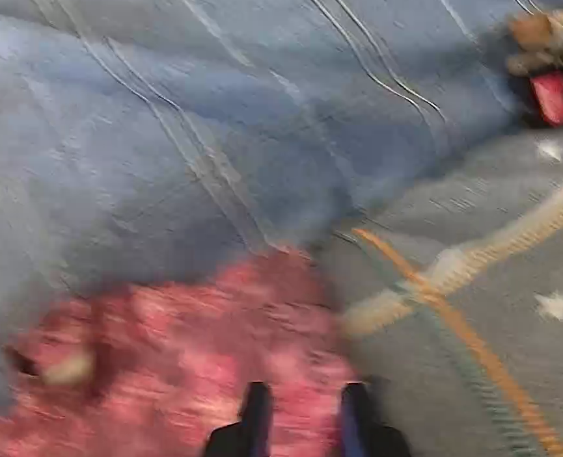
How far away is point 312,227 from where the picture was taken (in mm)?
261

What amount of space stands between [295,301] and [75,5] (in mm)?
238

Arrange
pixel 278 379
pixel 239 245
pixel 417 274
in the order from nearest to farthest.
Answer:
pixel 278 379
pixel 417 274
pixel 239 245

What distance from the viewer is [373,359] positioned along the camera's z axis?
0.183 meters

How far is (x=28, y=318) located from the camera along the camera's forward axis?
27.1 centimetres

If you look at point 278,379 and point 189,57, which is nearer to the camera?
point 278,379

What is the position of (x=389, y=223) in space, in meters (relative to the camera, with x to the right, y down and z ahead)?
(0.069, -0.004, 0.249)

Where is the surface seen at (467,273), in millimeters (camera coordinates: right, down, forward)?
(95, 21, 187)

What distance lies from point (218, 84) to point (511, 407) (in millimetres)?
225

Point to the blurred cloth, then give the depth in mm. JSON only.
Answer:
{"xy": [172, 364], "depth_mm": 230}

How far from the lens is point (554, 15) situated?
0.691 ft

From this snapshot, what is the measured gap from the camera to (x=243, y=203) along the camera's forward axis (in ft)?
0.822

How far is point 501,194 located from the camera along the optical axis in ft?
0.700

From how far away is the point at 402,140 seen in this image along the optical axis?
24.1cm

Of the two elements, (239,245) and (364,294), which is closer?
(364,294)

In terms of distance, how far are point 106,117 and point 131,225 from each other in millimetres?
73

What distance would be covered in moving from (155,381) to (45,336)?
0.107 metres

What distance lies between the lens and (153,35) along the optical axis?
0.711 feet
